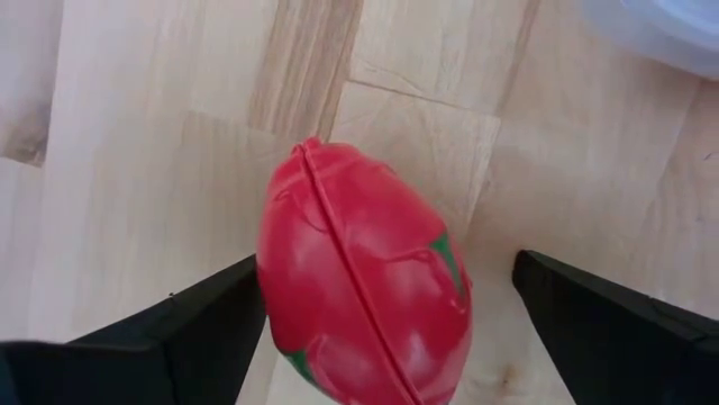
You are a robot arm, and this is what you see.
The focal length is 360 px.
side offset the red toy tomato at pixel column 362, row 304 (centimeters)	left by 1.0
